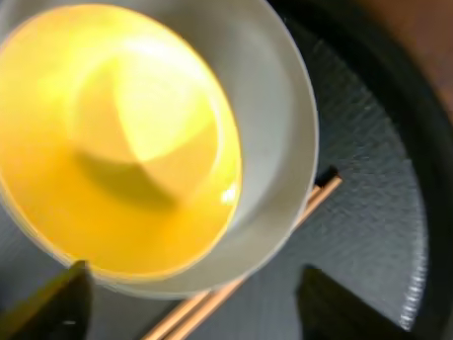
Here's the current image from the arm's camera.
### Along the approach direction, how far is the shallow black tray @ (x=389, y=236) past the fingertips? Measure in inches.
2.7

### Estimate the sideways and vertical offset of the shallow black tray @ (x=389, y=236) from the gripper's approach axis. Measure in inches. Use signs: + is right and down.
(+4.2, +1.5)

